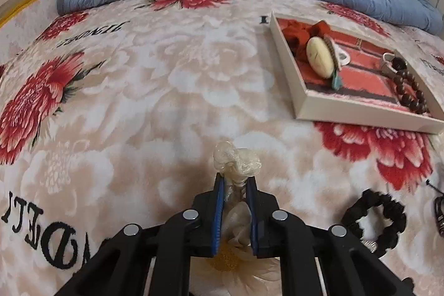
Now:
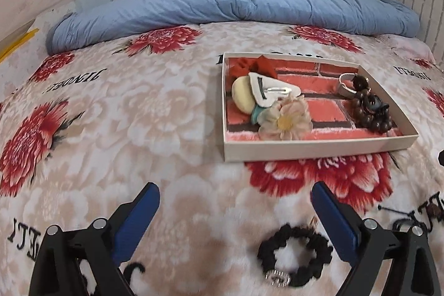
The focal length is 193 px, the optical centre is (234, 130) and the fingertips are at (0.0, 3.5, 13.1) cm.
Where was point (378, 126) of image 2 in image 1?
[417, 106]
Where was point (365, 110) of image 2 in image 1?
[408, 89]
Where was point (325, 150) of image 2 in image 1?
[384, 119]
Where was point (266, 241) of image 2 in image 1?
[350, 209]
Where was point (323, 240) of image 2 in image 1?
[400, 208]
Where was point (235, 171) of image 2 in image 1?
[307, 130]
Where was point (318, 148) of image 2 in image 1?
[381, 117]
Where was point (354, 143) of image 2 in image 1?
[409, 117]
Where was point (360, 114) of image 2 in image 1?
[403, 92]
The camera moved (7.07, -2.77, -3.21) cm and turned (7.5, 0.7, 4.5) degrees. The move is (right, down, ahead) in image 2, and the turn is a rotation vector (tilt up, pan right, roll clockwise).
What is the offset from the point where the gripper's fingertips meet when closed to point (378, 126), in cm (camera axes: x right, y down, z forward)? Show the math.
Match in image 1: (417, 106)
Lens distortion: too large to triangulate
Estimated depth ≈ 25.0 cm
Right of the camera ≈ 23.3 cm
Down from the camera ≈ -0.7 cm
Offset = (right, down, depth) - fingertips = (23.3, -0.7, 25.0) - (0.0, 3.5, 13.1) = (23.3, -4.2, 11.9) cm
Between the fingers? no
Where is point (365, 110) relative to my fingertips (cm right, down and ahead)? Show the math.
Match in image 1: (408, 89)
Lens distortion: too large to triangulate
Estimated depth ≈ 26.7 cm
Right of the camera ≈ 21.9 cm
Down from the camera ≈ -3.4 cm
Offset = (right, down, depth) - fingertips = (21.9, -3.4, 26.7) - (0.0, 3.5, 13.1) = (21.9, -6.9, 13.6) cm
Between the fingers? no
